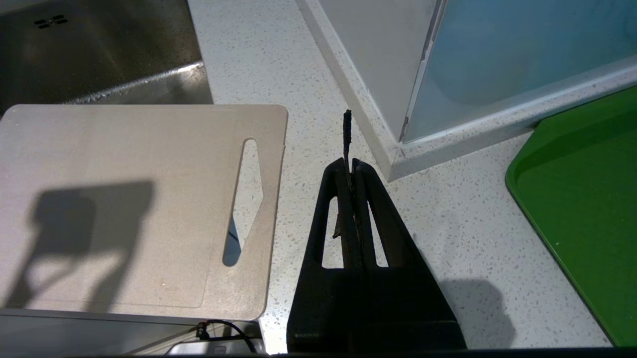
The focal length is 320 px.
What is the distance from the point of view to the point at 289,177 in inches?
15.95

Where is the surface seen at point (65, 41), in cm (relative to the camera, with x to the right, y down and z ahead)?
(-52.2, -29.2, 65.1)

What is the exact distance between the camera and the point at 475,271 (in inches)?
13.94

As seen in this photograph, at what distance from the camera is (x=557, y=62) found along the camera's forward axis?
0.310 m

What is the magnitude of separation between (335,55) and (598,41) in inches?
11.06

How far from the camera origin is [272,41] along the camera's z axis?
1.659ft

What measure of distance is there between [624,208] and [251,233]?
0.448m

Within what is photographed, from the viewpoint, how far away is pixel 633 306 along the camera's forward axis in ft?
1.084

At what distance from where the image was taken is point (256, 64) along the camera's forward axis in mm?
487

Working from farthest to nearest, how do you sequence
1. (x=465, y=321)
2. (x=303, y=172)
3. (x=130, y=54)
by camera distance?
(x=130, y=54) → (x=303, y=172) → (x=465, y=321)

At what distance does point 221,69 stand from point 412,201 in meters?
0.343

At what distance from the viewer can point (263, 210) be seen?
1.263ft

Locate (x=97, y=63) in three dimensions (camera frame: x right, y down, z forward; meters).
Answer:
(-0.495, -0.267, 0.709)

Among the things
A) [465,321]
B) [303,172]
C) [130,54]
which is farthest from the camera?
[130,54]

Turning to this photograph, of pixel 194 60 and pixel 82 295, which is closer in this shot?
pixel 82 295

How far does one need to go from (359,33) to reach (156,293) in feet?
1.171

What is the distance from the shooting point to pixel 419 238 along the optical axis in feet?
1.210

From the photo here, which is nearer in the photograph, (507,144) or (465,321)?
(465,321)

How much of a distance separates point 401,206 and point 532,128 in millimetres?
209

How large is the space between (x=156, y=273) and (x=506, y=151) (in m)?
0.451

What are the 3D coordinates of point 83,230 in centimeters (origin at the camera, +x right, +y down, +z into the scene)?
(-27.6, 5.7, 37.2)

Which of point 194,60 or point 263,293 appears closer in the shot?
point 263,293

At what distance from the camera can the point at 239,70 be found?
48.3 centimetres
